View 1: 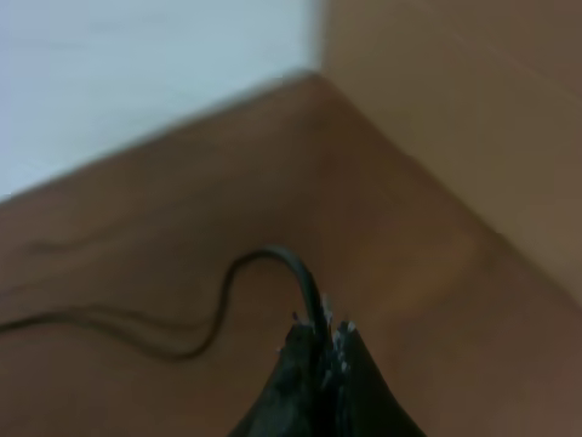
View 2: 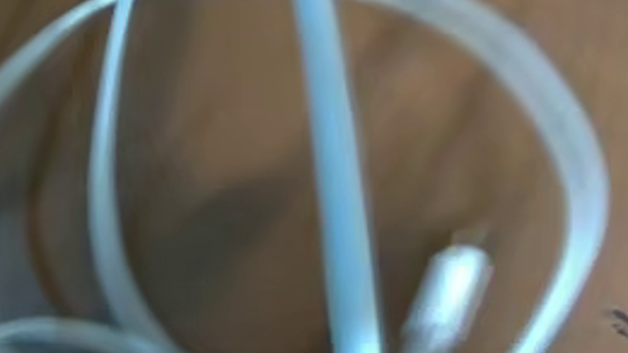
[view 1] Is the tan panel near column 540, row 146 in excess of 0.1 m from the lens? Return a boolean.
true

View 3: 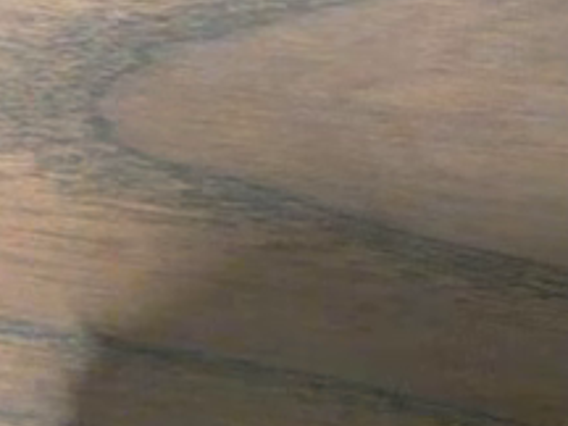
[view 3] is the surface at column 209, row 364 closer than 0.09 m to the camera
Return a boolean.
false

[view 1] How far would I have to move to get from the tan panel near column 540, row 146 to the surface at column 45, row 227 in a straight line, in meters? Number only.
0.47

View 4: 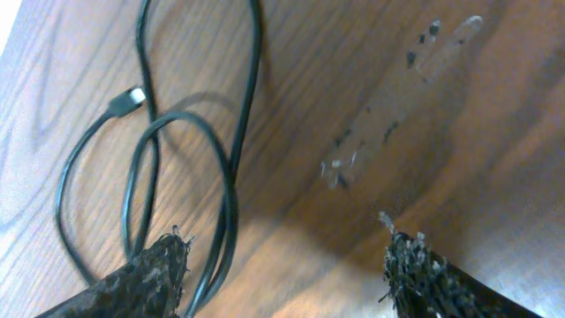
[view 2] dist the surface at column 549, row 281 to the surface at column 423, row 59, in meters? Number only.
0.05

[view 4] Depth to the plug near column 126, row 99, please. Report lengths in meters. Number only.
0.18

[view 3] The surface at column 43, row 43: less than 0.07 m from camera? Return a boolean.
false

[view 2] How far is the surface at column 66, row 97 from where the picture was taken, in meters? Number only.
0.18

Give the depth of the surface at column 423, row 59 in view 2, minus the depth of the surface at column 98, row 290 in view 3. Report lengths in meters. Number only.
0.05

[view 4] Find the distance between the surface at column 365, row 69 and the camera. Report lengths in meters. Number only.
0.12

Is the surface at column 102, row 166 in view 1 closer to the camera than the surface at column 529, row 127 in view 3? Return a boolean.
false

